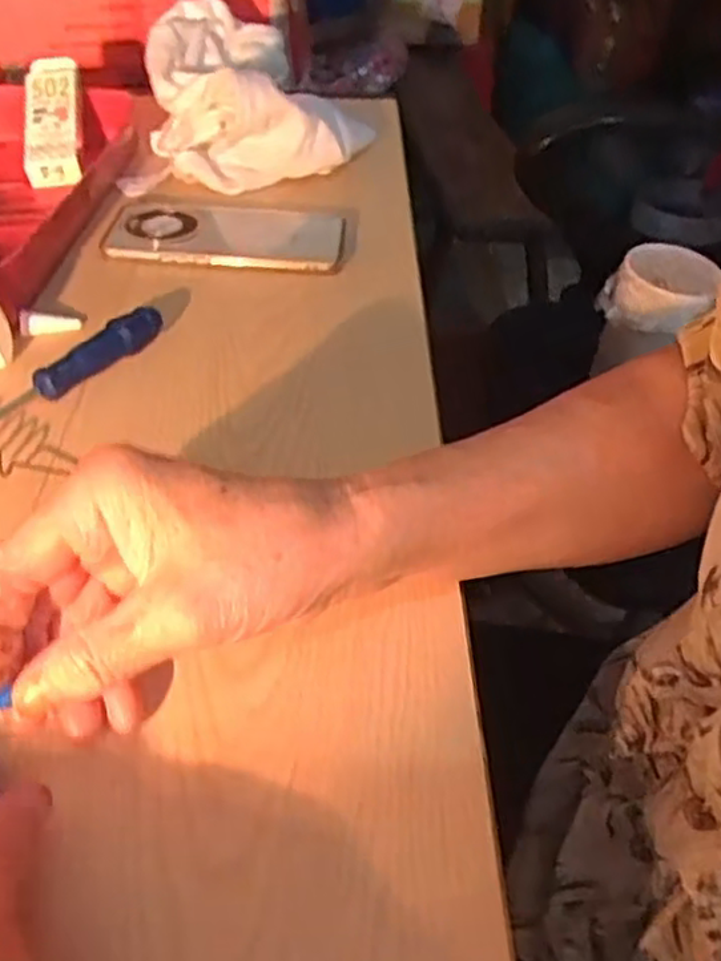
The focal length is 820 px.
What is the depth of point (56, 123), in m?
0.631
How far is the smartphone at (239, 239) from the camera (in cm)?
58.1
